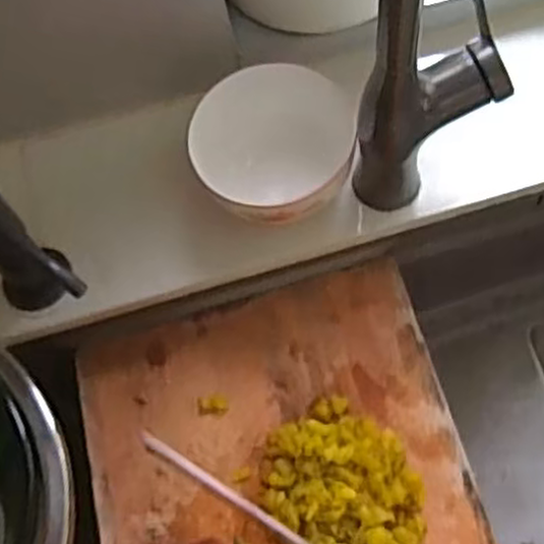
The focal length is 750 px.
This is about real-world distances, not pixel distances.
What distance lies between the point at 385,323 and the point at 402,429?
76 mm

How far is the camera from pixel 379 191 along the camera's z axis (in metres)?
0.519

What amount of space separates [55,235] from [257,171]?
0.514 ft

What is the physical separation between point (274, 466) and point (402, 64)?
11.21 inches

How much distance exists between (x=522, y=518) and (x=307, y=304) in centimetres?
28.3

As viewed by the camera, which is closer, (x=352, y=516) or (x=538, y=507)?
(x=352, y=516)

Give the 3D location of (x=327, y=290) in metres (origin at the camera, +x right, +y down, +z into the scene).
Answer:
(0.043, 0.013, 0.574)

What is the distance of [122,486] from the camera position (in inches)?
21.44

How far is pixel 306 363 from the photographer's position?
55.8cm

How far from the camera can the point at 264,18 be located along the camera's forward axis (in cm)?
54.8

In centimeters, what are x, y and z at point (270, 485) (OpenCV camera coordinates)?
(0.1, 14.0, 52.2)

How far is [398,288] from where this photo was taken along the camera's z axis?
57.0 cm

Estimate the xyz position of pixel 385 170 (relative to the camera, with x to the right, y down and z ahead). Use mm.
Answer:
(78, -70, 503)

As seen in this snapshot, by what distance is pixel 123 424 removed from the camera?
558 millimetres

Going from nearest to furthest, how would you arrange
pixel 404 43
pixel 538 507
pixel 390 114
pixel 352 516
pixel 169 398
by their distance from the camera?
pixel 404 43 → pixel 390 114 → pixel 352 516 → pixel 169 398 → pixel 538 507

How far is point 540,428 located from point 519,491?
5.9 cm

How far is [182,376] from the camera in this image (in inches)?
22.33

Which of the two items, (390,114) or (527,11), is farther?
(527,11)

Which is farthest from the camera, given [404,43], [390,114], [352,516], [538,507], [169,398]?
[538,507]

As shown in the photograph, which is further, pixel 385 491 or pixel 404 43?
pixel 385 491

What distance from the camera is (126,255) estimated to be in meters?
0.556

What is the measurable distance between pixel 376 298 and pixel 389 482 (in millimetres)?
133

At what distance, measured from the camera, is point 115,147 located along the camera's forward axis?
60.3 cm
